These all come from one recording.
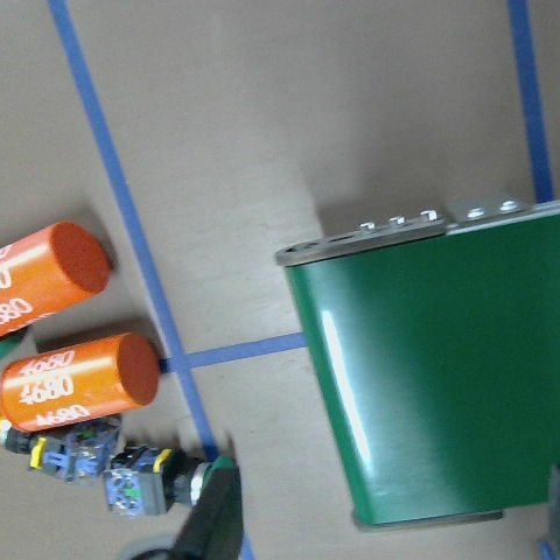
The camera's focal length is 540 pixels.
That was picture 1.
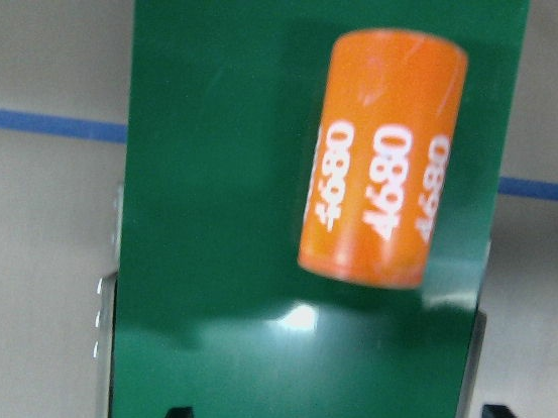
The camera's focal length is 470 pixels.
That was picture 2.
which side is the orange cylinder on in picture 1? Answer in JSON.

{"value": "left"}

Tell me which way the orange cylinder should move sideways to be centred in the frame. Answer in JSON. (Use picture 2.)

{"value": "left"}

